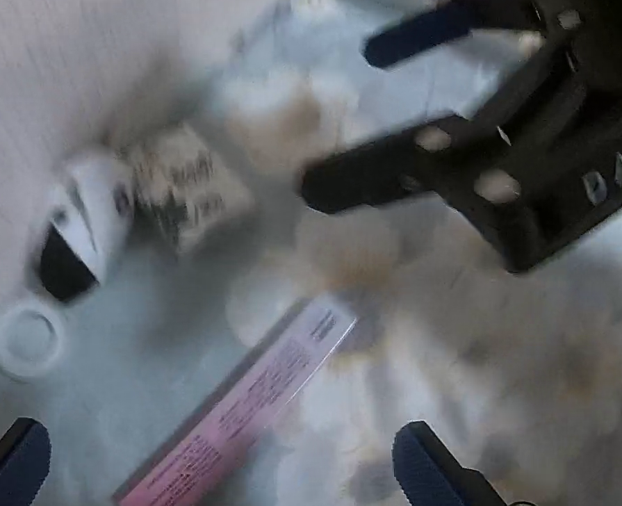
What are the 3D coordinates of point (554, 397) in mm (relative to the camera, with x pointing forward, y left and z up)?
(289, -201, -100)

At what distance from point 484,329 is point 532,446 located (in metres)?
0.096

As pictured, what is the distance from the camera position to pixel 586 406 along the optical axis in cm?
29.1

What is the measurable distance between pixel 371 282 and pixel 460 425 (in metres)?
0.117

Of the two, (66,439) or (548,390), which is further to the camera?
(548,390)

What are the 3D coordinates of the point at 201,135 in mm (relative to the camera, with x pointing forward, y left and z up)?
(345, 87, 102)

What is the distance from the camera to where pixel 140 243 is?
0.287m

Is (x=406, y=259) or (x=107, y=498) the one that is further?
(x=406, y=259)

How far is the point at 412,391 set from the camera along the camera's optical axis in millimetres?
269

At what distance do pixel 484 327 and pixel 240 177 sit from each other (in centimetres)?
21.7

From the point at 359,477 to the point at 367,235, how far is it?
0.171 meters

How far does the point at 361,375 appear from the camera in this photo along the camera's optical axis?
0.269 meters

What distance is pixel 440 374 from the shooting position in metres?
0.278

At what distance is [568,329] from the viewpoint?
1.056 ft

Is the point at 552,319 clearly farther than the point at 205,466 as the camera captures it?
Yes

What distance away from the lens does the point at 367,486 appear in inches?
9.22

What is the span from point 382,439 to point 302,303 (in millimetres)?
104

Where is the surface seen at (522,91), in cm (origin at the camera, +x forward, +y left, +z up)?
(11.0, -6.4, 5.0)

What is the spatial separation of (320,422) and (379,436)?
4.0 cm

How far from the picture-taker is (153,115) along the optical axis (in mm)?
294

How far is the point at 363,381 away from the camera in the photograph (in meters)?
0.267
